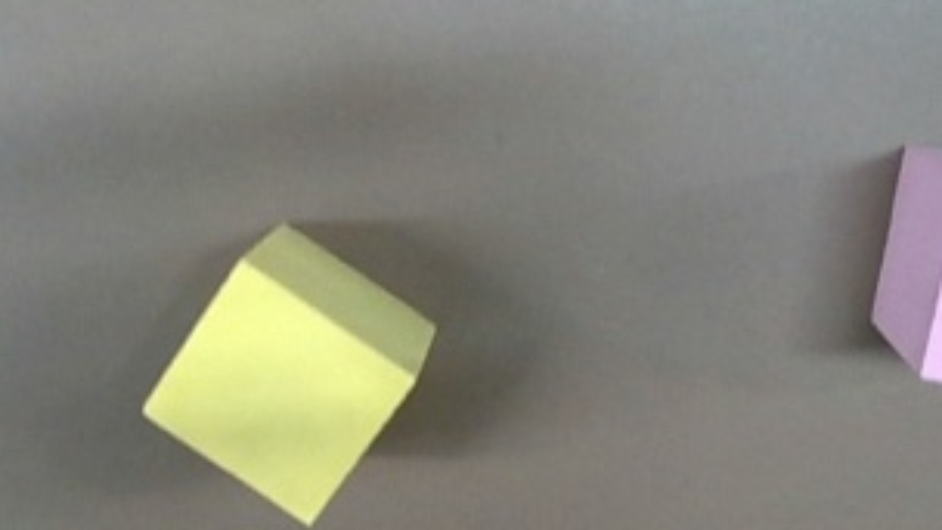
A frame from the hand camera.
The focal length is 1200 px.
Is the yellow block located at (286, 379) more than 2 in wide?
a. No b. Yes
b. Yes
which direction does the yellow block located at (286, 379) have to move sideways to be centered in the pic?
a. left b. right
b. right
